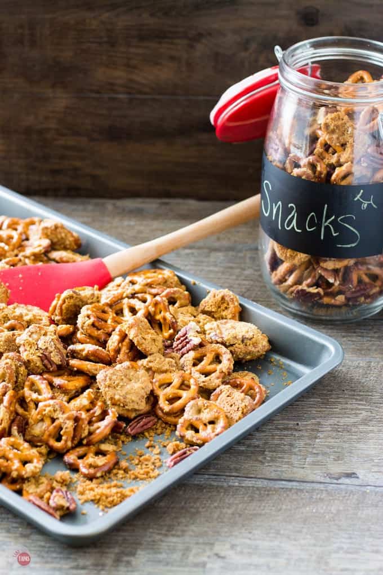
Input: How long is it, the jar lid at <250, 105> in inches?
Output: 4.1 inches.
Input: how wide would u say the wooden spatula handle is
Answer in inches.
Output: 0.6 inches.
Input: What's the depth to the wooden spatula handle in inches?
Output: 41.3 inches.
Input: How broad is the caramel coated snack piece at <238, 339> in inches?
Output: 1.1 inches.
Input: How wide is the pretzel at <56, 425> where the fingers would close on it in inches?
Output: 1.6 inches.
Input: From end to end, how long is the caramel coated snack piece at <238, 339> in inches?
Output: 2.0 inches.
